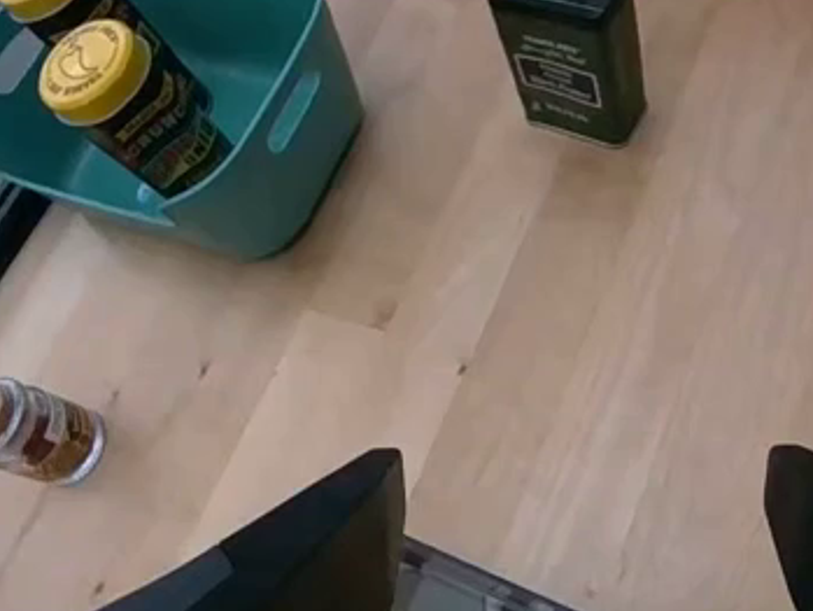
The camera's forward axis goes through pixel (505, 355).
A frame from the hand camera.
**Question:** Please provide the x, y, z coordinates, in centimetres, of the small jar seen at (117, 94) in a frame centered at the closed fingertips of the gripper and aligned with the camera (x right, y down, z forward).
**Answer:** (-17.6, -13.0, 21.1)

